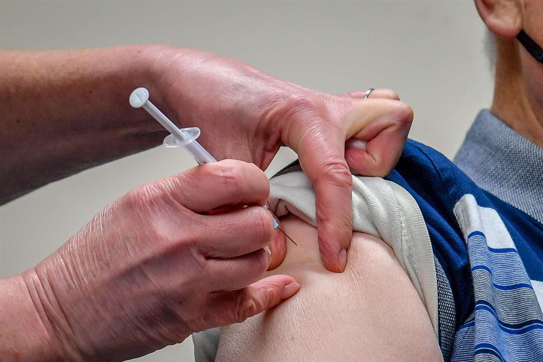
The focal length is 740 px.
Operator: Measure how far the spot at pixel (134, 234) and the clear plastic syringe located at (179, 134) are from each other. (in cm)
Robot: It comes to 6.0 cm.
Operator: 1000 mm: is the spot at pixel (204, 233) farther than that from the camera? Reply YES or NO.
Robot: NO
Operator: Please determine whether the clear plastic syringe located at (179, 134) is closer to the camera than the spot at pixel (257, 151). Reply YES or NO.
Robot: YES
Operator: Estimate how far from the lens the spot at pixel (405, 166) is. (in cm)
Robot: Roughly 51.7 cm.
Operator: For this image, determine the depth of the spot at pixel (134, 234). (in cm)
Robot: Approximately 39.7 cm.
